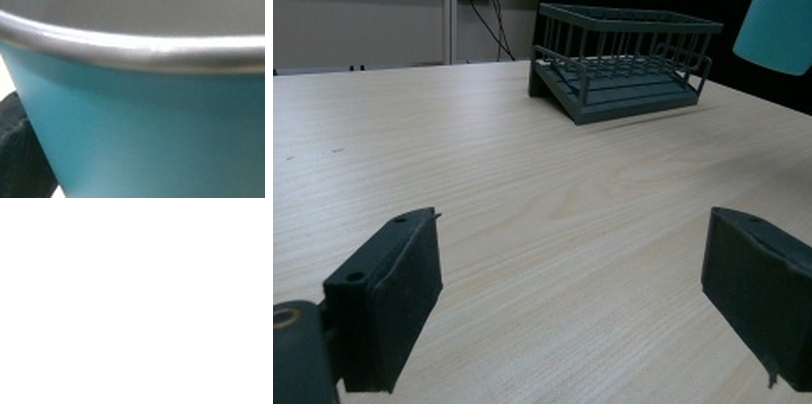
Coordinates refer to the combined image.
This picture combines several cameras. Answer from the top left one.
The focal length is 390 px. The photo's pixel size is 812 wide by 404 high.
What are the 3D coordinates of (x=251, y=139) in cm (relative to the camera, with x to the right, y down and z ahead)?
(1.3, 0.4, 4.3)

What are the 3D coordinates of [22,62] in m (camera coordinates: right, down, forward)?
(-0.013, -0.005, 0.050)

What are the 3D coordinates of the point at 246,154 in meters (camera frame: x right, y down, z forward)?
(0.013, 0.006, 0.044)

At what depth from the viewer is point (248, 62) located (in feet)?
0.119

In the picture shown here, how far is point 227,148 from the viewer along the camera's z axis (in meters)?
0.044

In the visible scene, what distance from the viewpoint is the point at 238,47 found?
0.036 metres

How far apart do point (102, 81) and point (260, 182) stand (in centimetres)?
2.3

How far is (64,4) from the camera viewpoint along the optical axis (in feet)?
0.302

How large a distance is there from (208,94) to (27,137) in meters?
0.049

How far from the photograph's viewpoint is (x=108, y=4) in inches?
4.03

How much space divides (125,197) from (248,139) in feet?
0.069

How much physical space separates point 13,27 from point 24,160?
0.039 m

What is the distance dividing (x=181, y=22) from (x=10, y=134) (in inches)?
2.53

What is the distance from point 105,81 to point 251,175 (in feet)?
0.068

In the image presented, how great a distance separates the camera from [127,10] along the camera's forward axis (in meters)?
0.108

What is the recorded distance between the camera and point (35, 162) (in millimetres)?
82

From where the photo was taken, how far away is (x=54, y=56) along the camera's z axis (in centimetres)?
4.4

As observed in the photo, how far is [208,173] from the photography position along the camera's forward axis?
0.154 feet
